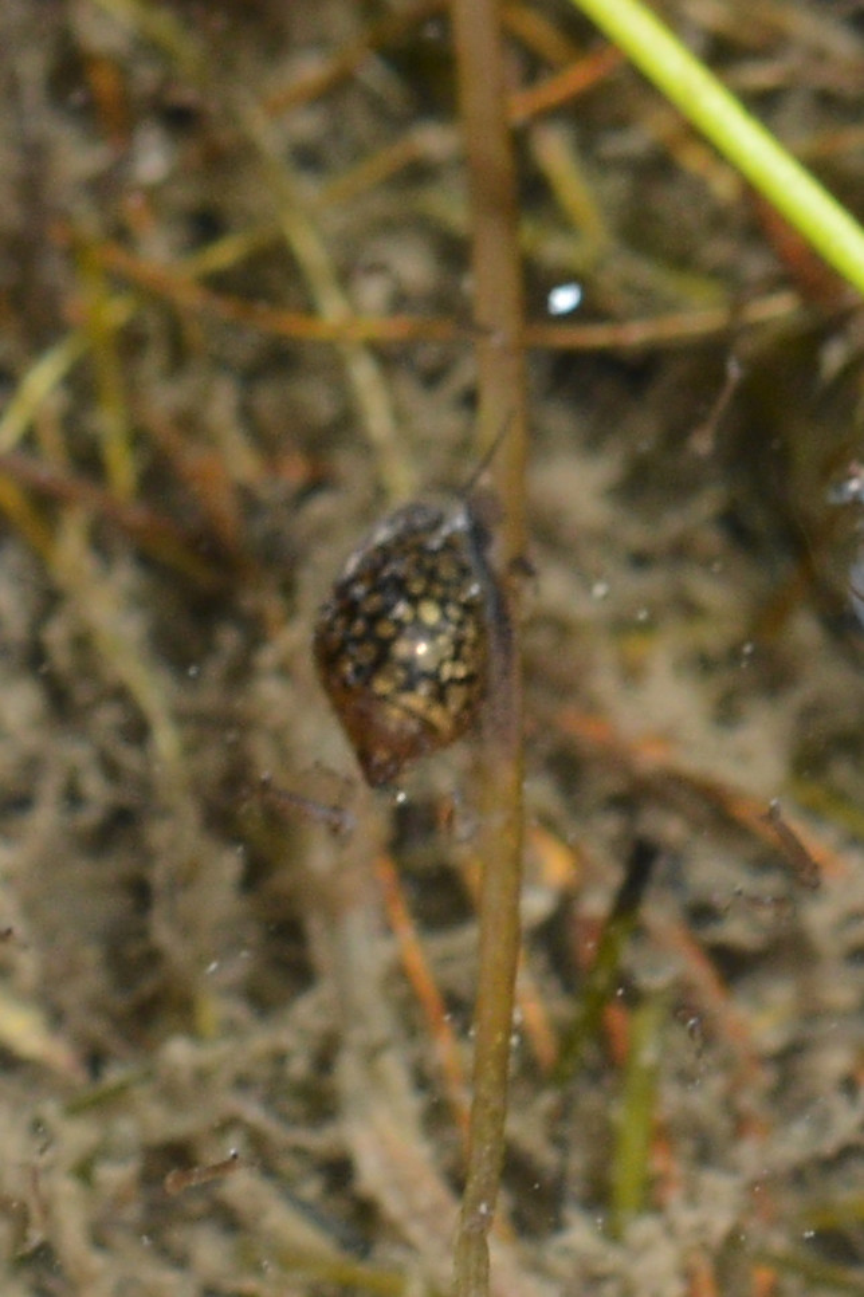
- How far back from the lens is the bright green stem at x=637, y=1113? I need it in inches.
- 2.9in
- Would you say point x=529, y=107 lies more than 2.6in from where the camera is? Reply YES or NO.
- YES
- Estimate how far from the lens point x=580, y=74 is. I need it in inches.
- 3.5in
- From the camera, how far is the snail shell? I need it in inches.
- 2.8in
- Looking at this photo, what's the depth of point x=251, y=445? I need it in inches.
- 3.4in
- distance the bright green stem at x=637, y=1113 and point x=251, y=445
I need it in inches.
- 1.2in
